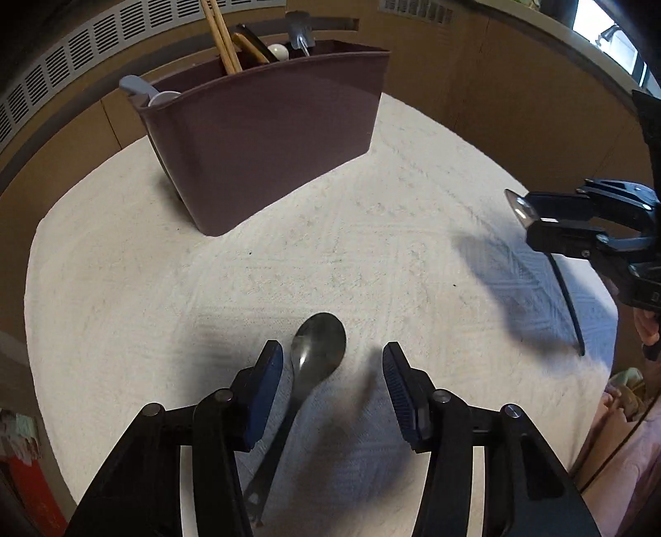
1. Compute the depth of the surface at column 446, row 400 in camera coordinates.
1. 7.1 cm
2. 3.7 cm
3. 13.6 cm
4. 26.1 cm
1
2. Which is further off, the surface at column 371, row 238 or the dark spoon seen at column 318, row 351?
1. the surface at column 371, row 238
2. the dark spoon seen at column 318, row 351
1
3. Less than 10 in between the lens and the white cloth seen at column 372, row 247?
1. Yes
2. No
1
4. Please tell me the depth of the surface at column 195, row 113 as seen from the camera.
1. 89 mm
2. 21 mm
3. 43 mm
1
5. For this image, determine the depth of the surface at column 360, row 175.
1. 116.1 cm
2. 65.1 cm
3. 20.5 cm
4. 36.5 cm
3
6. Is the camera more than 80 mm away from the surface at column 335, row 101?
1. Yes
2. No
1
